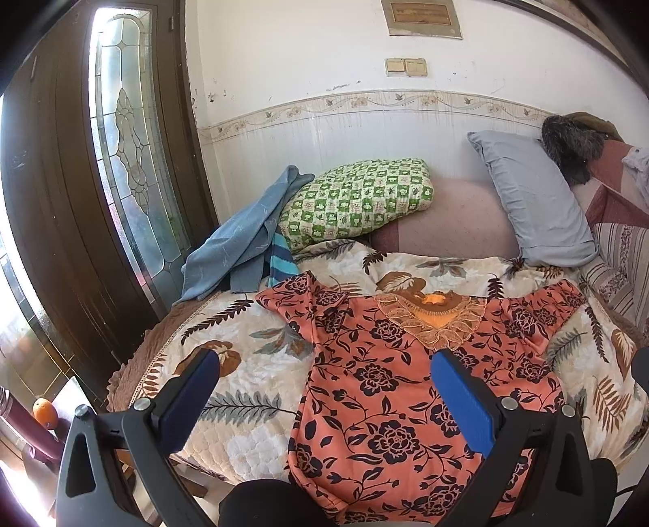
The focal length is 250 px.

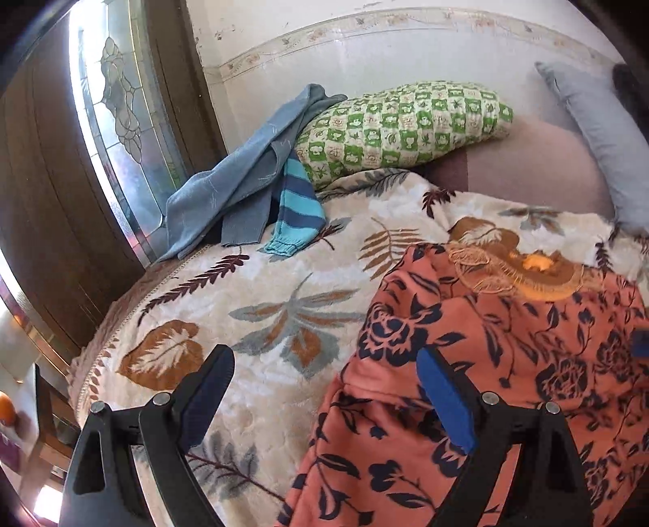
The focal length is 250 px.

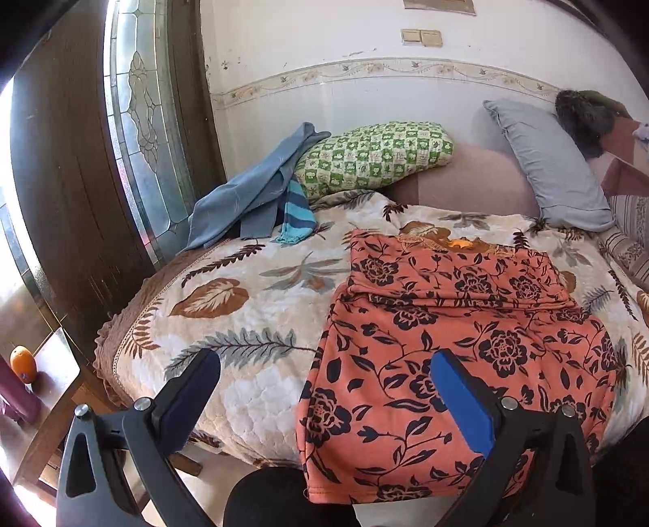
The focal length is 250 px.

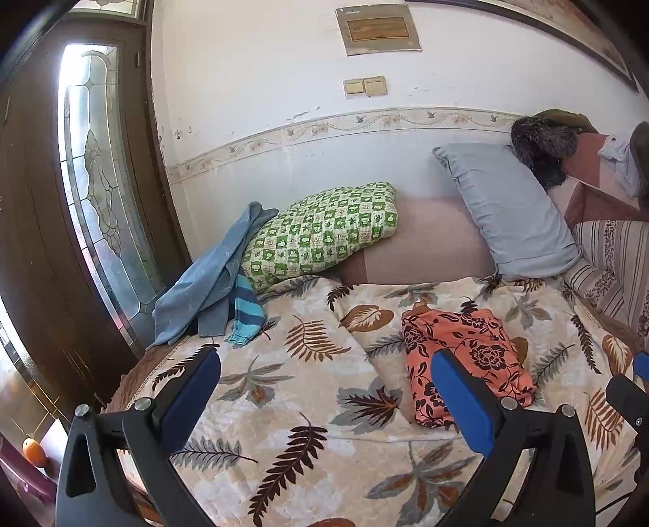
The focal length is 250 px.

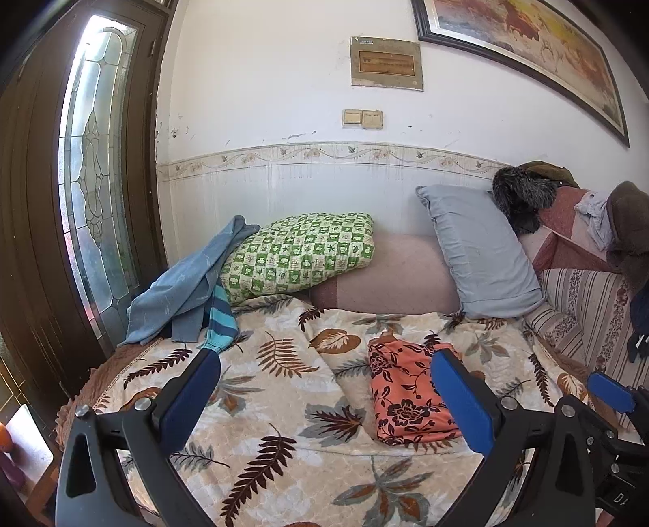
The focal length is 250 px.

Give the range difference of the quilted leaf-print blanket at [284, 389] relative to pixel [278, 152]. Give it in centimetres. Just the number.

-50.3

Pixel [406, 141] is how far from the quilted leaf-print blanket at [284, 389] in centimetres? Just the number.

104.9

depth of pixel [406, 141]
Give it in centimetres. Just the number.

93.2

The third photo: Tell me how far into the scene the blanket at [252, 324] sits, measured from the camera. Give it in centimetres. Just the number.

36.9

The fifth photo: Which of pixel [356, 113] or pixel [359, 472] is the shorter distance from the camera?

pixel [359, 472]

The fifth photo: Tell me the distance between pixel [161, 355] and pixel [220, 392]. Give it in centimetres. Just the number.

24.1

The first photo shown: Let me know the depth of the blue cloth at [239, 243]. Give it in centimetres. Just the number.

69.2

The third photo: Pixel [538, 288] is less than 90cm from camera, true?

yes

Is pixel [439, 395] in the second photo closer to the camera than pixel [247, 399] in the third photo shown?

yes

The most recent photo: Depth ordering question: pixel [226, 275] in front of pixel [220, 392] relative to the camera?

no

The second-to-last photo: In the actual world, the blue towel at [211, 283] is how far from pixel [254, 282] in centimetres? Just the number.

13.7

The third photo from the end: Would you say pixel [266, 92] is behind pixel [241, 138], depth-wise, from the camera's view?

no

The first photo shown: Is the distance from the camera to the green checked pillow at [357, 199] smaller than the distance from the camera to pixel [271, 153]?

yes

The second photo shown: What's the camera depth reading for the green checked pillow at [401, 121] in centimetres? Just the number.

42.4

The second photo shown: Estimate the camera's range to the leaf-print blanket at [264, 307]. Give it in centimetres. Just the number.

31.2

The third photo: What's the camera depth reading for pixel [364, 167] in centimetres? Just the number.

67.9

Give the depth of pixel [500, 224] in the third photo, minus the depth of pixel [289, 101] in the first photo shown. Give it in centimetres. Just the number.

-35.0

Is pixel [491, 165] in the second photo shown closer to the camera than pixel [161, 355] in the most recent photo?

yes

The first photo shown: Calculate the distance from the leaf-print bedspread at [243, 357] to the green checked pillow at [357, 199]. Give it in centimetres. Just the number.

56.1

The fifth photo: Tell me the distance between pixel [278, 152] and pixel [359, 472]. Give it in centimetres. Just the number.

116.4

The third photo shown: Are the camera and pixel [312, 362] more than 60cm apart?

no

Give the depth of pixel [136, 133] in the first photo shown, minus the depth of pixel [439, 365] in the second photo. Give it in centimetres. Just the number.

60.7

